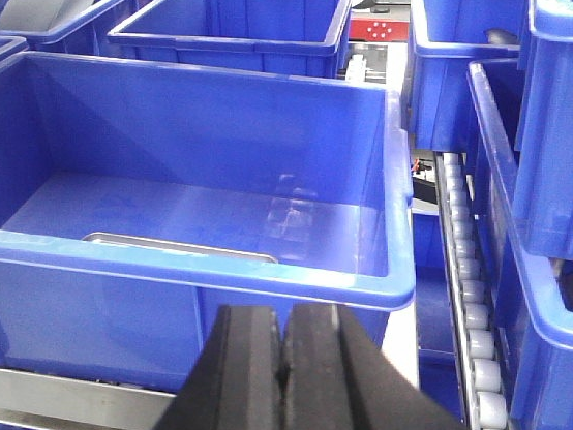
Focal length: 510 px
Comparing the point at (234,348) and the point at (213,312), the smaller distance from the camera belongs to the point at (234,348).
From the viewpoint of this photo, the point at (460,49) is 69.2 cm away.
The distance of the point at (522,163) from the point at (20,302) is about 38.6 cm.
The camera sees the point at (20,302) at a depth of 40.4 cm.
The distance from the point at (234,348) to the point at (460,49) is 68.8 cm.
